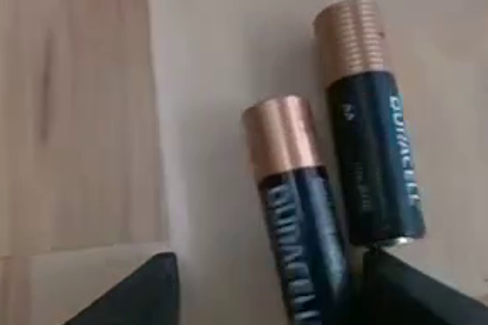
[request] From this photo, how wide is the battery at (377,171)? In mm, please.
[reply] For the battery at (377,171), the width is 13 millimetres.
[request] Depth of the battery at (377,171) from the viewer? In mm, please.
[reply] The photo places the battery at (377,171) at a depth of 95 millimetres.
